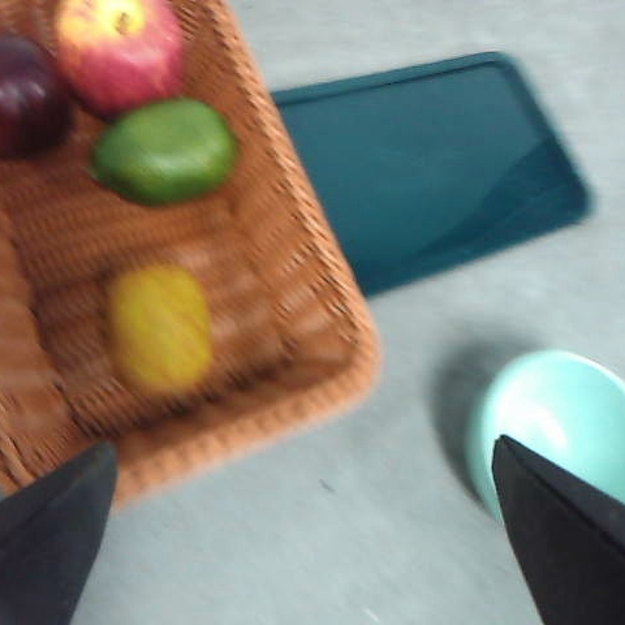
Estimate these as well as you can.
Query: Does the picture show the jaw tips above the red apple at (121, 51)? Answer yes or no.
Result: No.
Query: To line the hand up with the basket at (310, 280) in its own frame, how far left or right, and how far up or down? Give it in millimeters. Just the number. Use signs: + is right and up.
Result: (1, -30)
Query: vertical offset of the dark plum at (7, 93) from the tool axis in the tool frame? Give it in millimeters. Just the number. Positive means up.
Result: 70
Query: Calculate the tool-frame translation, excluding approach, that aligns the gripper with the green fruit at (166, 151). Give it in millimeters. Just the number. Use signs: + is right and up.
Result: (-79, 40)
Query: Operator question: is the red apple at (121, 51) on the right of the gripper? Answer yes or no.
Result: No.
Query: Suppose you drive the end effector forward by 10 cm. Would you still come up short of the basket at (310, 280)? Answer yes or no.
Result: Yes.
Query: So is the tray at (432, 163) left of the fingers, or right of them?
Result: right
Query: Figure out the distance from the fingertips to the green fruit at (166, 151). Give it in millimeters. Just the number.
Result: 250
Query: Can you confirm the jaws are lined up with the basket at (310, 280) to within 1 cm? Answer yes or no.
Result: No.
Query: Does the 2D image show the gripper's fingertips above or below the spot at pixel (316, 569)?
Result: Above.
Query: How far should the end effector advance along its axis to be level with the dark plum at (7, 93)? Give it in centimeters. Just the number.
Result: 22
